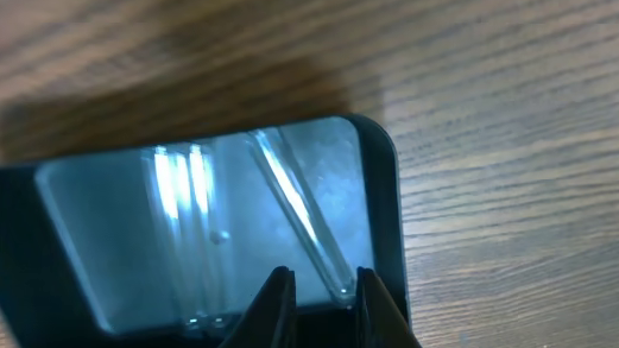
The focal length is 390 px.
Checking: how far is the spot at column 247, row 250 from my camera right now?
213 mm, roughly.
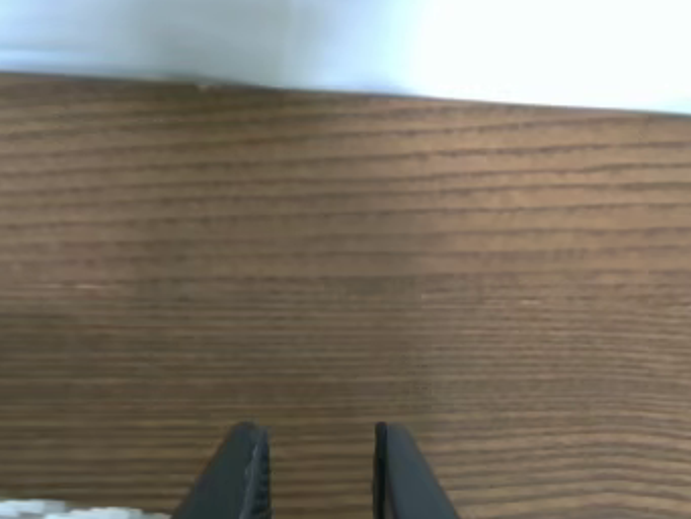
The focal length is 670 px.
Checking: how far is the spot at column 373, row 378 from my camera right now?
232 mm, roughly.
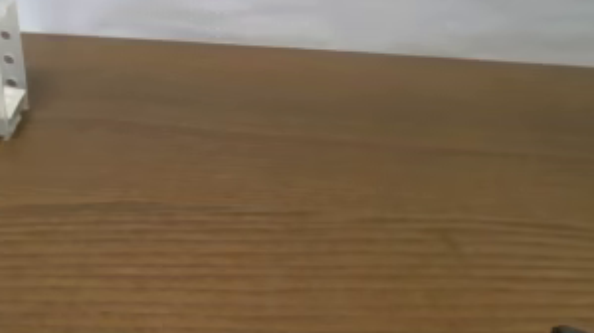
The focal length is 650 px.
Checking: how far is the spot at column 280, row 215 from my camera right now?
407 mm, roughly.
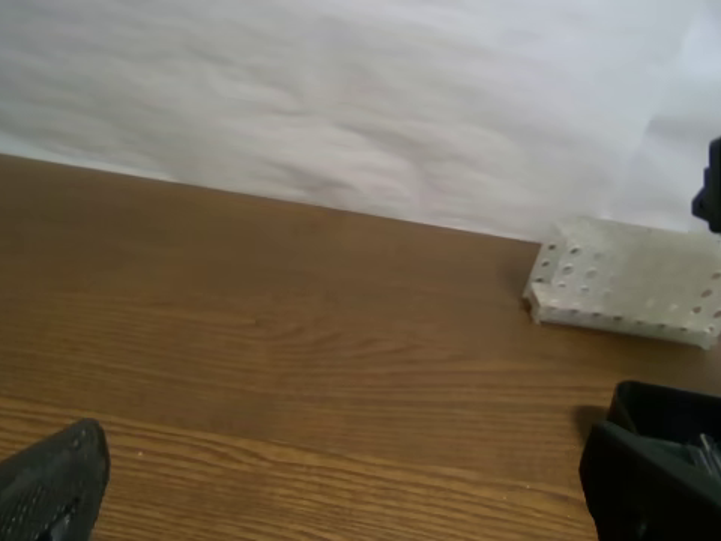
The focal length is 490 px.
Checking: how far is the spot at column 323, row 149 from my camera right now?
588 mm, roughly.
